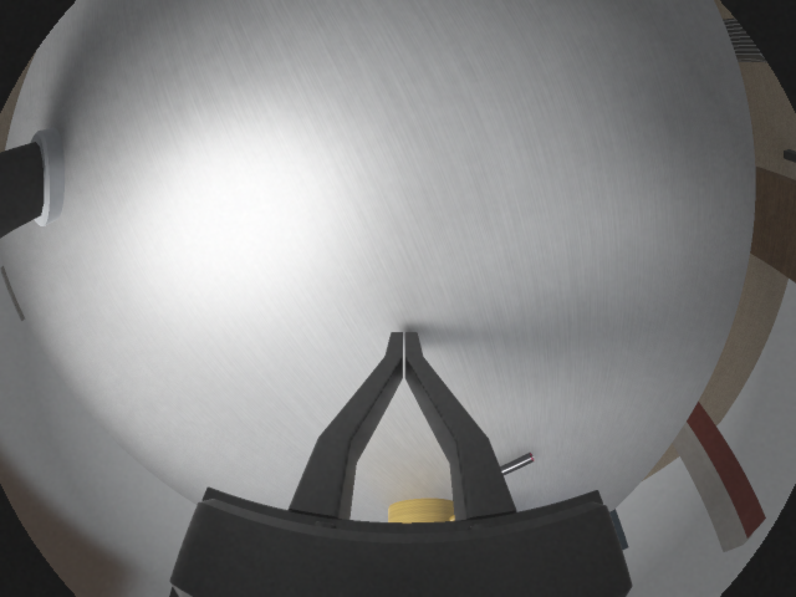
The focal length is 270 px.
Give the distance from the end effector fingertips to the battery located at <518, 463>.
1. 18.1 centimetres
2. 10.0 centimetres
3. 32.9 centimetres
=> 1. 18.1 centimetres
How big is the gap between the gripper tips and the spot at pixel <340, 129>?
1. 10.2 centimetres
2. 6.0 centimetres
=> 1. 10.2 centimetres
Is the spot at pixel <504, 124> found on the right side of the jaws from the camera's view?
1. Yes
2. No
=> 1. Yes
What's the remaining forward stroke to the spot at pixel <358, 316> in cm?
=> 0.7 centimetres.
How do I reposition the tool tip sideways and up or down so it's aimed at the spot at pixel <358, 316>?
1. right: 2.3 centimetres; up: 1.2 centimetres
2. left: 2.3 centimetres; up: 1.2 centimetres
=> 2. left: 2.3 centimetres; up: 1.2 centimetres
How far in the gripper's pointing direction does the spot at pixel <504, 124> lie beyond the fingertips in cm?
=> 0.6 centimetres.
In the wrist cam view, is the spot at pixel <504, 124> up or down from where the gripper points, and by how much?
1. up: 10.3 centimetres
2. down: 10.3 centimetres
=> 1. up: 10.3 centimetres
